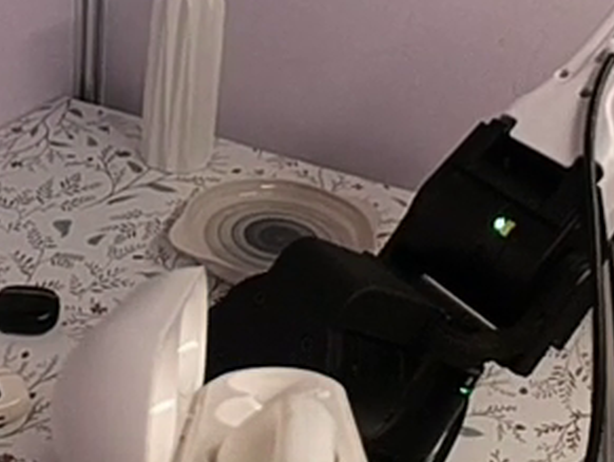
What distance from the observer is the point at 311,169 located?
85.4 centimetres

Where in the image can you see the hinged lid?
(129, 397)

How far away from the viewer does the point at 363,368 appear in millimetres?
244

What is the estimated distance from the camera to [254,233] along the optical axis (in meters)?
0.691

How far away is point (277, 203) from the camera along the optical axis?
0.743m

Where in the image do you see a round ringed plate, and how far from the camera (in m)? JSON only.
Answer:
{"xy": [275, 218], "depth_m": 0.722}

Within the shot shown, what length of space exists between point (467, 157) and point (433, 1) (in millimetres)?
528

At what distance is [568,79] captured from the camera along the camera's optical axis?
30.4 cm

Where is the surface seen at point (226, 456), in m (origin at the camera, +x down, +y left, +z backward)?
(0.025, 0.009, -0.078)

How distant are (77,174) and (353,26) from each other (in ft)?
1.185

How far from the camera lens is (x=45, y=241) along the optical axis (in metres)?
0.640

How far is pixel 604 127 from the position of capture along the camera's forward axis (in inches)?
11.24

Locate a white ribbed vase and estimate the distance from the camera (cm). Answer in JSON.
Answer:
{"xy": [182, 58], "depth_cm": 72.3}

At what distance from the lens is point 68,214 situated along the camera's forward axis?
688 millimetres

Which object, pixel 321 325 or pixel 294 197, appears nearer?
pixel 321 325

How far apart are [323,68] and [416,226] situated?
1.913 feet

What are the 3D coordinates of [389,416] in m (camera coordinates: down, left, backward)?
(0.068, -0.030, -0.258)

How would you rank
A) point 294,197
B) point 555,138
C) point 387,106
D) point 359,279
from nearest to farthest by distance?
point 359,279
point 555,138
point 294,197
point 387,106

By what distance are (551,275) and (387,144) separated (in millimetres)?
611

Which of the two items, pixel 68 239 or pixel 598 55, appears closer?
pixel 598 55
